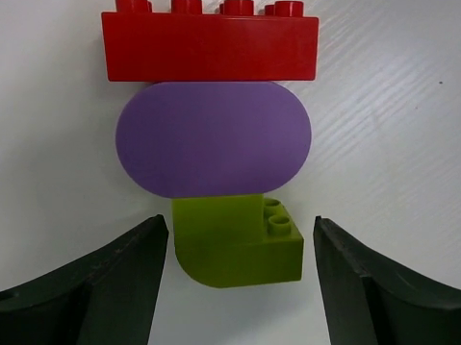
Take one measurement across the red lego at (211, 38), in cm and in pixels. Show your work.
Real size ≈ 6.2 cm
Opposite edges: (104, 38), (317, 38)
Size in the image = 317 − 104 = 213 px
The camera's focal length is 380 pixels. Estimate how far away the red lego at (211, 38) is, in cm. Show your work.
Depth = focal length × real size ÷ size in the image = 380 × 6.2 ÷ 213 = 11.1 cm
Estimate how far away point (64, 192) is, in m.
0.148
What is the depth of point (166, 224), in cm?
15.9
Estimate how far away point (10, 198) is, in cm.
14.5
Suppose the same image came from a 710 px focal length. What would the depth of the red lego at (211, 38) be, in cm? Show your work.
Depth = focal length × real size ÷ size in the image = 710 × 6.2 ÷ 213 = 20.7 cm
